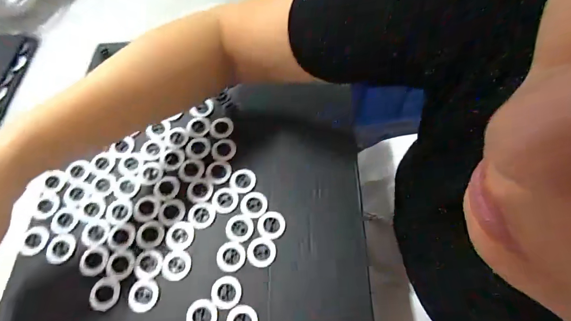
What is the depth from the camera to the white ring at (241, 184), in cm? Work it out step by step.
Edges: (229, 182), (256, 181)
True size across the line of sight ≈ 3.0 cm
Size in pixels = √((256 - 229)² + (182 - 181)²) = 27 px
Focal length ≈ 330 px
Distance from the camera = focal length · true size / size in pixels = 330 · 3.0 / 27 = 36.7 cm
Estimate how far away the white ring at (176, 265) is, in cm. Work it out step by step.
Edges: (176, 250), (176, 281)
True size across the line of sight ≈ 3.1 cm
Size in pixels = 281 - 250 = 31 px
Distance from the camera = focal length · true size / size in pixels = 330 · 3.1 / 31 = 33.0 cm
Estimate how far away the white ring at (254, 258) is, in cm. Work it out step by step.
Edges: (262, 237), (261, 267)
True size across the line of sight ≈ 3.1 cm
Size in pixels = √((262 - 261)² + (267 - 237)²) = 30 px
Distance from the camera = focal length · true size / size in pixels = 330 · 3.1 / 30 = 34.1 cm
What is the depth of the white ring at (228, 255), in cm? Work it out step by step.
Edges: (231, 241), (231, 272)
True size across the line of sight ≈ 3.1 cm
Size in pixels = 272 - 241 = 31 px
Distance from the camera = focal length · true size / size in pixels = 330 · 3.1 / 31 = 33.0 cm
